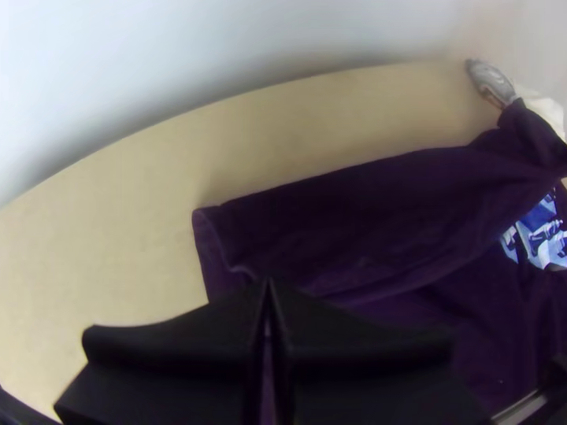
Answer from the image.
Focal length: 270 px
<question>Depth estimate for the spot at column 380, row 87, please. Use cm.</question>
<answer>The depth is 35.8 cm.</answer>
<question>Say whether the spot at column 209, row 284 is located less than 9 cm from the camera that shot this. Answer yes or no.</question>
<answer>No</answer>
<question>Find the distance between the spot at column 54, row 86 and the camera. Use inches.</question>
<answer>Depth: 11.2 in.</answer>
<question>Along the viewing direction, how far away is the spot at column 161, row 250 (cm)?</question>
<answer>Approximately 19.5 cm.</answer>
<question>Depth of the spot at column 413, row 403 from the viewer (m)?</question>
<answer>Maybe 0.033 m.</answer>
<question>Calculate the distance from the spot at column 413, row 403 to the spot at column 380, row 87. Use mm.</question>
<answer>Roughly 410 mm.</answer>
